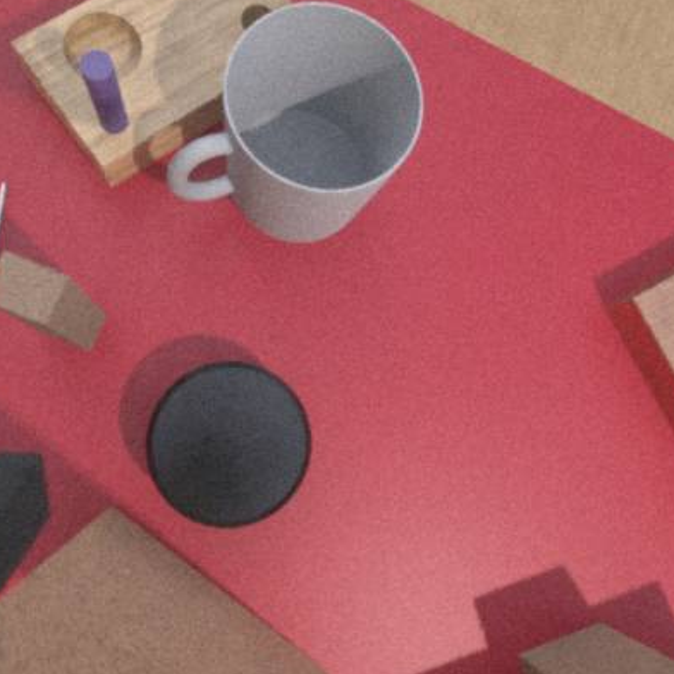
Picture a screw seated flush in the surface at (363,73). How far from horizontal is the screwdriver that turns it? approximately 3 deg
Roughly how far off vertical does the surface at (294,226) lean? approximately 3 deg
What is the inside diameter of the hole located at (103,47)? approximately 0.04 metres
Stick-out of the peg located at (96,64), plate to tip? approximately 0.05 metres
